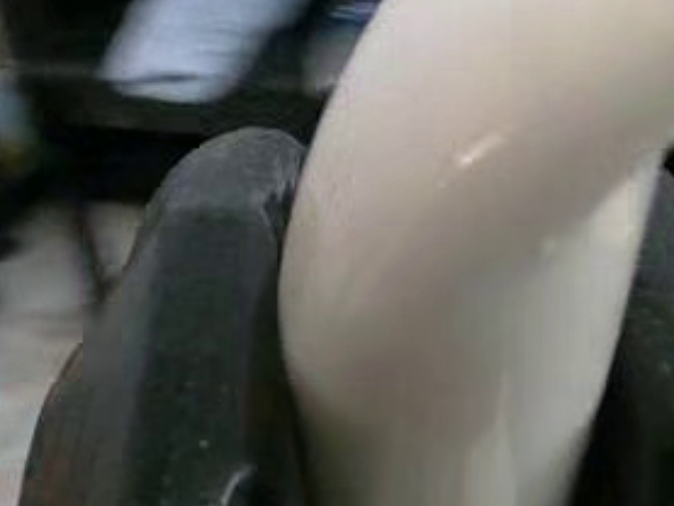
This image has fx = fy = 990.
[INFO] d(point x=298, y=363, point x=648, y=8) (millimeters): 31
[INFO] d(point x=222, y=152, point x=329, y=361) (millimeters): 29
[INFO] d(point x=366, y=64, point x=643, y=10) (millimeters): 18
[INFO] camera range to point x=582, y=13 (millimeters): 62
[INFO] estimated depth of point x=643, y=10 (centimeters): 6
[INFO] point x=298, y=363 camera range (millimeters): 64
